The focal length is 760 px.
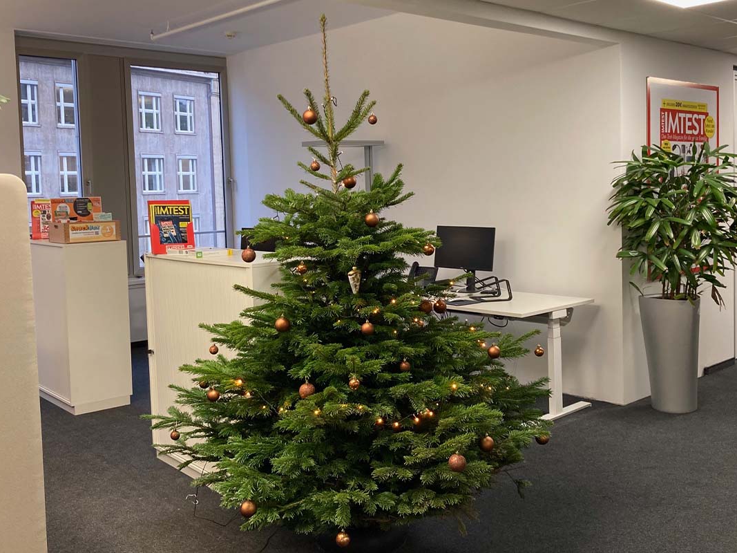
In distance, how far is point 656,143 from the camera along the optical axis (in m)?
5.19

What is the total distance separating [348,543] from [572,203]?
3.27 m

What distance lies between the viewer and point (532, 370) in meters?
5.47

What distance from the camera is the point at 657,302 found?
4.77 m

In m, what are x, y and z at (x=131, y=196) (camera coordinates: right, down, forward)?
(-2.26, -0.76, 7.29)

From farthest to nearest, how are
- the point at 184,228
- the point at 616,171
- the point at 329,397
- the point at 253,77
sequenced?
the point at 253,77, the point at 616,171, the point at 184,228, the point at 329,397

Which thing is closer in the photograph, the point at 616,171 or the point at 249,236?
the point at 249,236

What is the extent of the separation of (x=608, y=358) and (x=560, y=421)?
2.13 feet

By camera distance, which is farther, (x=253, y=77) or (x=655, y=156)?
(x=253, y=77)

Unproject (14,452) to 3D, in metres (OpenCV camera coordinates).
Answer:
(-0.82, 0.41, 1.78)

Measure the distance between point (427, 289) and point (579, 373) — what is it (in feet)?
9.26

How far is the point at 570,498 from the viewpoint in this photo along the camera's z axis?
3.51m

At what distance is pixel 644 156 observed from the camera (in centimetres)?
487

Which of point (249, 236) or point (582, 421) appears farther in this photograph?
point (582, 421)

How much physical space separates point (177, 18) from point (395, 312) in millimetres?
4422

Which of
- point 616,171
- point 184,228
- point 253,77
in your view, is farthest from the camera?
point 253,77

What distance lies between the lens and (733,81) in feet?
19.7

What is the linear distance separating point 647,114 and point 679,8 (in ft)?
3.20

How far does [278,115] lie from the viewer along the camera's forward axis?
23.8 feet

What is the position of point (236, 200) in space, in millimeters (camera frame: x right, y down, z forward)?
(-1366, -783, 7922)

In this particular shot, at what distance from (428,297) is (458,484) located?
2.22 ft

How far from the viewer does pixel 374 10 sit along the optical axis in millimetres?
5742

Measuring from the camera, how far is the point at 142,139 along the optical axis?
738cm
